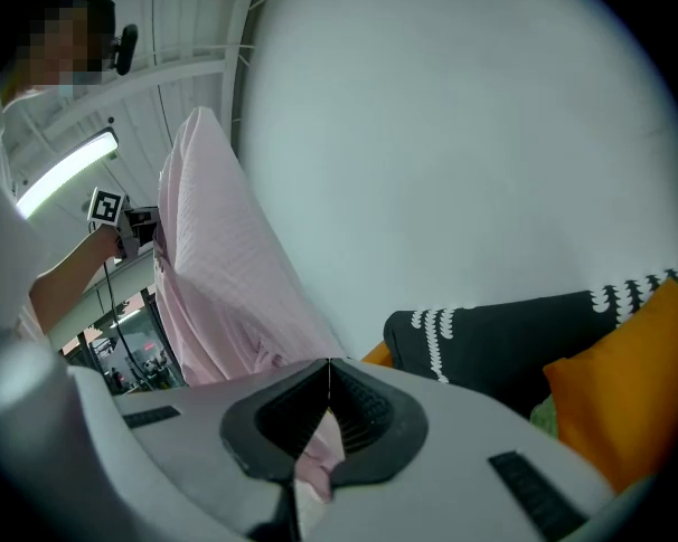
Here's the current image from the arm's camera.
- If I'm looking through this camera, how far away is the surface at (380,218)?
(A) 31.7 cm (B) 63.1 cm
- (B) 63.1 cm
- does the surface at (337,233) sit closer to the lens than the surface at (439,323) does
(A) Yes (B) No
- (B) No
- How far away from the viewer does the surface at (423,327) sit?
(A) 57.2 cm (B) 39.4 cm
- (A) 57.2 cm
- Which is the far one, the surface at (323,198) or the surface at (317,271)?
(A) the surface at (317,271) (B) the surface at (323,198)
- (A) the surface at (317,271)
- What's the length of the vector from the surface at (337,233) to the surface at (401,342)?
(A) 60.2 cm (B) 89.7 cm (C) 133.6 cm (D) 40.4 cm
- (A) 60.2 cm
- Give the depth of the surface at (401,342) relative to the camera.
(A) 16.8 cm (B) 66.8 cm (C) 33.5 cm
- (B) 66.8 cm
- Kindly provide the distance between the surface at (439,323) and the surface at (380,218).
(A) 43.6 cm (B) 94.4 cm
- (A) 43.6 cm
